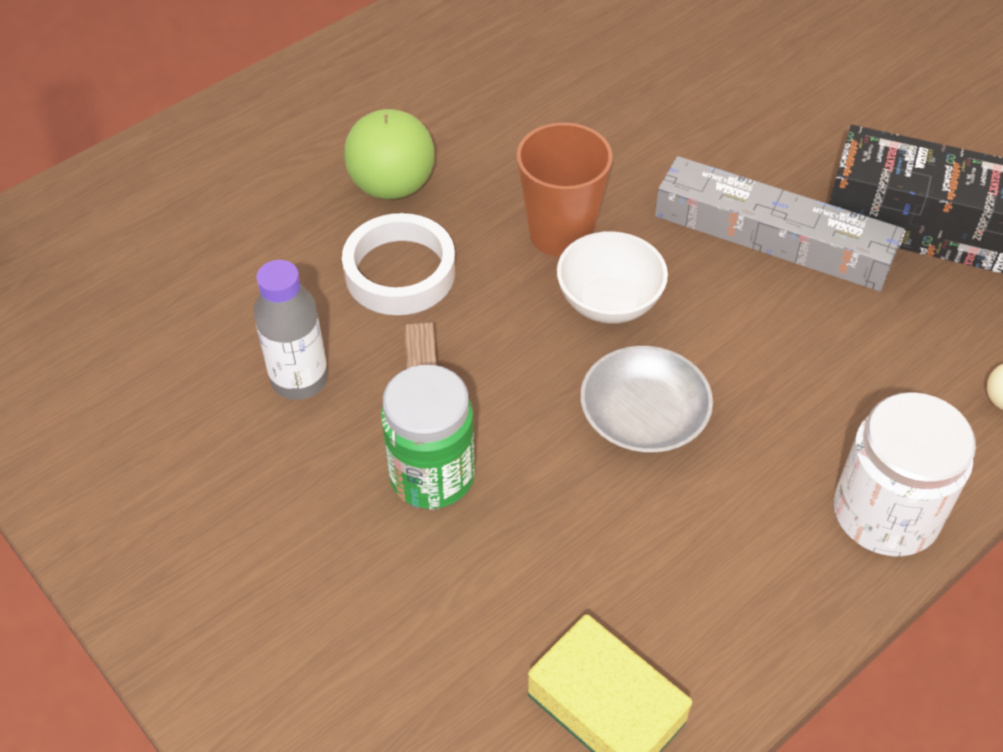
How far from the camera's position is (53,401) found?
1.034m

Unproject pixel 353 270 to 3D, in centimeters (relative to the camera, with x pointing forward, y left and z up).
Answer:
(108.6, 12.5, 8.9)

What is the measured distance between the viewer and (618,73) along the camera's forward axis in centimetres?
127.3

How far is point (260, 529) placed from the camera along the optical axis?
962 mm

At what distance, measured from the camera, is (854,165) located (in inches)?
43.19

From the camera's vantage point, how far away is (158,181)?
3.886 ft

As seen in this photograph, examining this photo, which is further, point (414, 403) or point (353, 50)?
point (353, 50)

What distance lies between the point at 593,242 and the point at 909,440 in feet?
1.092

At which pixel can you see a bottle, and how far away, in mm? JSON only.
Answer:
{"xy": [289, 332], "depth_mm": 967}

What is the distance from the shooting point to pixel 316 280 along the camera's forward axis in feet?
3.645

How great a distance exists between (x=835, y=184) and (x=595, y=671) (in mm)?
487

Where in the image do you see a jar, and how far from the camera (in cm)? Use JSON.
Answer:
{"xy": [429, 436], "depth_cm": 89.3}

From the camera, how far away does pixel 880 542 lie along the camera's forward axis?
3.051 feet

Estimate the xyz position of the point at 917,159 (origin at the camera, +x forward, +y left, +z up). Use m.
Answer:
(1.101, -0.355, 0.185)

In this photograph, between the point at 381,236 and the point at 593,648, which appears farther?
the point at 381,236

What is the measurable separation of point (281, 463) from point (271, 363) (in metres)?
0.078

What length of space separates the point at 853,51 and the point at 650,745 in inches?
30.49

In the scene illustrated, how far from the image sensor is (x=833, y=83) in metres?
1.262

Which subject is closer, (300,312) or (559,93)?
(300,312)
